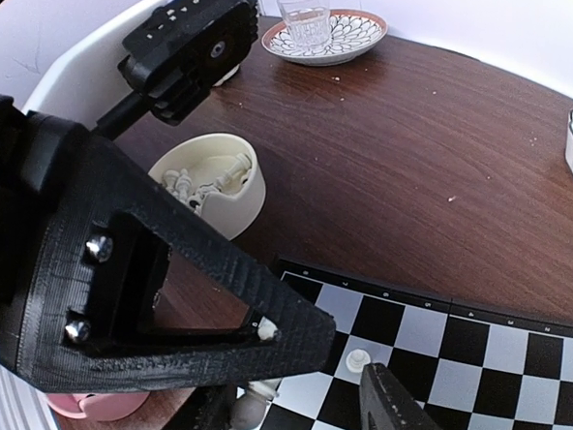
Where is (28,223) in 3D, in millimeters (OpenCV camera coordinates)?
(-63, 2, 63)

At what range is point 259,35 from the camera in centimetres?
60.9

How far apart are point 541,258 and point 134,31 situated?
0.316 meters

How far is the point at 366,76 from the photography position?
0.428 meters

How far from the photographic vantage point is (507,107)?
13.29 inches

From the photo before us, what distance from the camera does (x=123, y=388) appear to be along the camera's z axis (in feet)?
0.211

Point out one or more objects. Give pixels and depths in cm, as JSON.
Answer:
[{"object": "cream bowl", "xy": [239, 207], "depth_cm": 28.8}]

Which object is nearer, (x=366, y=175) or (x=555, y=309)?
(x=555, y=309)

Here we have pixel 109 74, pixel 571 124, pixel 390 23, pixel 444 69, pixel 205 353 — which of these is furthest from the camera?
pixel 390 23

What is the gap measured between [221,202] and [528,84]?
1.479ft

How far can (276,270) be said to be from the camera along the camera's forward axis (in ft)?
0.845

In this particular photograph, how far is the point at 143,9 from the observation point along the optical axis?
9.0 centimetres

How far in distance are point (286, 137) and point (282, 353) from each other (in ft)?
1.073

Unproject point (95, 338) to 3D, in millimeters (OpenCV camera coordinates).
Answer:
(-48, 31, 68)

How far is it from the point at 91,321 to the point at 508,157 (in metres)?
0.372

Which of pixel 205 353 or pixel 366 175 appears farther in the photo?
pixel 366 175

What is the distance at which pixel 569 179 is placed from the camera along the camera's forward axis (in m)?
0.256

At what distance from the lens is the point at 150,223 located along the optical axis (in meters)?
0.071
